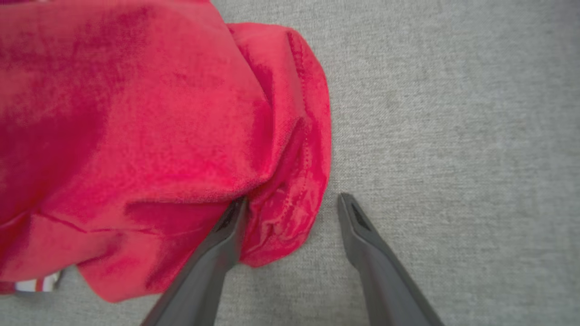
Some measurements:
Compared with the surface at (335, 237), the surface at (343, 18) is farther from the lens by 27 mm.
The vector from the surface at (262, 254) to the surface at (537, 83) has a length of 136 mm.
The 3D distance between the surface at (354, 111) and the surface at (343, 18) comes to 59 mm.
